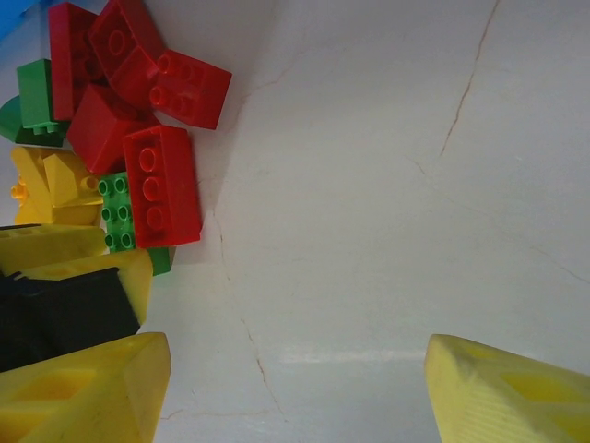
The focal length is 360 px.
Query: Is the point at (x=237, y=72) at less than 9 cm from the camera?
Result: No
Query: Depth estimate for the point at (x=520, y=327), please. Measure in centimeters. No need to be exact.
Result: That's 14 cm.
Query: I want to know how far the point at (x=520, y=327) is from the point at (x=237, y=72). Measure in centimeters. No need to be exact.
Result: I get 17 cm.
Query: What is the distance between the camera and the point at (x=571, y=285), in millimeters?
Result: Around 130 mm.
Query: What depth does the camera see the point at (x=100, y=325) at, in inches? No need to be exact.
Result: About 6 in.
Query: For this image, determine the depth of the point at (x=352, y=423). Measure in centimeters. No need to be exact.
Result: I'd say 18 cm.
